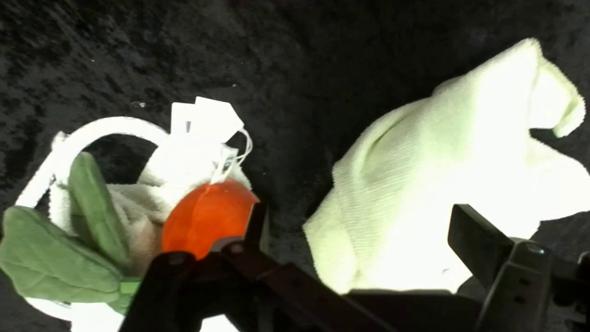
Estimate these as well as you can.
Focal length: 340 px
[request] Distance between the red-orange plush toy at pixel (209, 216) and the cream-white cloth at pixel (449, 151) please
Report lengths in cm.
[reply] 16.9 cm.
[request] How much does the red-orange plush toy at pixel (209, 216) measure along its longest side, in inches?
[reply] 2.7 in.
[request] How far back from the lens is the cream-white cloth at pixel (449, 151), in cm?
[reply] 23.7 cm.
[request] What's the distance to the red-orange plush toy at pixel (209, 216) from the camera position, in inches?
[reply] 8.5 in.
